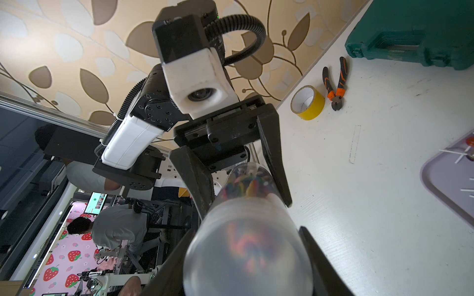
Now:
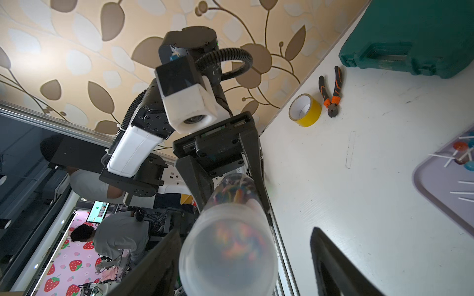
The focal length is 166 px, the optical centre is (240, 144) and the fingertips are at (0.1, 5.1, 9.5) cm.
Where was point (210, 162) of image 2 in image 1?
[211, 153]
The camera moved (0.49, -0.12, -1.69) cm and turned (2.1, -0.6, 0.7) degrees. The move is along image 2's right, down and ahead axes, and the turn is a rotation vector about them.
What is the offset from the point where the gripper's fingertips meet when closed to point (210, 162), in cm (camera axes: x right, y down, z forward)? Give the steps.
Same point in image 1: (211, 153)
Lens distortion: small
With the camera's turn undone = (211, 153) rotated by (-2.1, 0.6, -0.7) degrees = (213, 159)
Shift in x = 213 - 210 = 3 px, too small to triangulate
Depth ≈ 20.1 cm
Right of the camera ≈ -3.7 cm
Down from the camera ≈ 2.0 cm
Offset = (right, down, depth) - fingertips = (-3.7, 2.0, 20.1) - (0.1, 5.1, 9.5) = (-3.8, -3.1, 10.6) cm
Between the fingers? no
